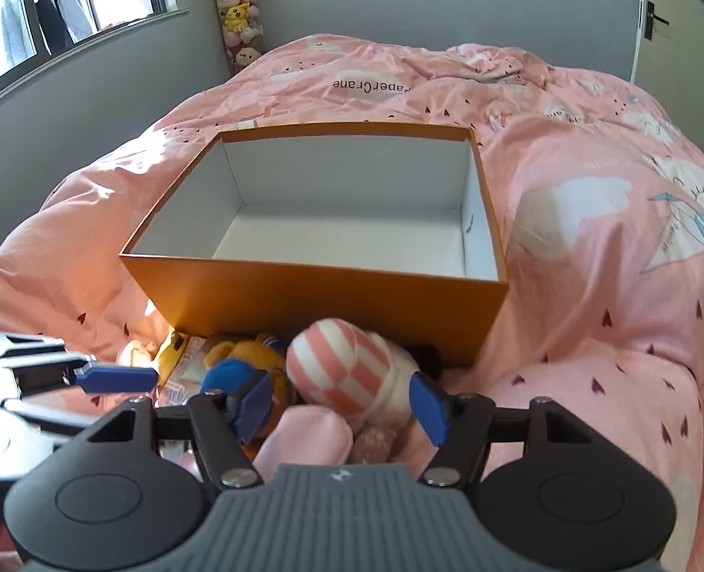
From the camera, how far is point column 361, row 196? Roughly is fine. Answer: About 42 centimeters.
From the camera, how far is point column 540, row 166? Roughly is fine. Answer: About 37 centimeters.
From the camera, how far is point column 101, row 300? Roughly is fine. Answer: About 34 centimeters.
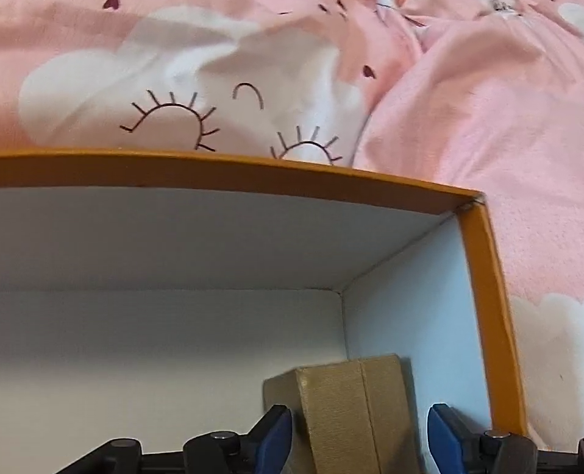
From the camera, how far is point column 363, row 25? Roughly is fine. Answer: About 36 centimeters.
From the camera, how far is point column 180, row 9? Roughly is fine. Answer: About 24 centimeters.
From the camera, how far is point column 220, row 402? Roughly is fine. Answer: About 20 centimeters.
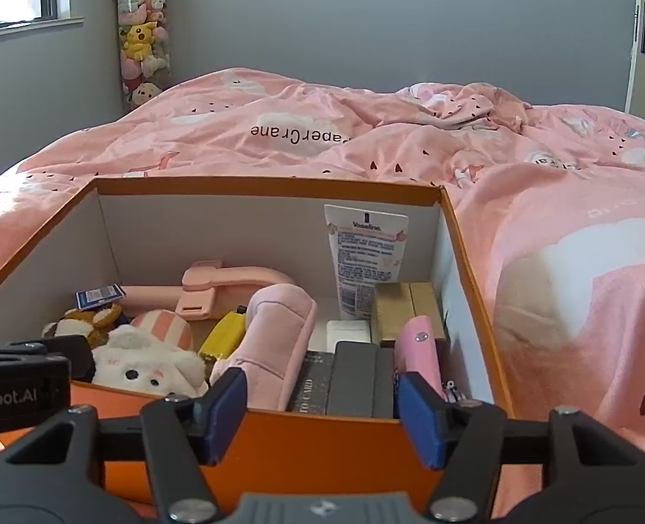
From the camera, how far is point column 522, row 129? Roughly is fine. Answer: About 97 centimeters.
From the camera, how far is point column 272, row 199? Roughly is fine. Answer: About 35 centimeters.
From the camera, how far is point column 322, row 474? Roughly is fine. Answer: About 17 centimeters.
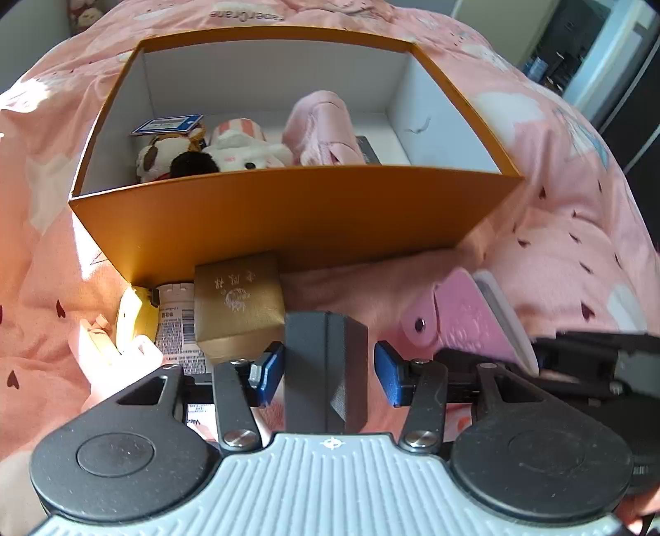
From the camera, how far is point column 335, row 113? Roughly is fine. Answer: About 21 centimeters.
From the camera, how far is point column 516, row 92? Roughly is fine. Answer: About 31 centimeters.
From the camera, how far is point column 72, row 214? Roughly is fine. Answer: About 20 centimeters.
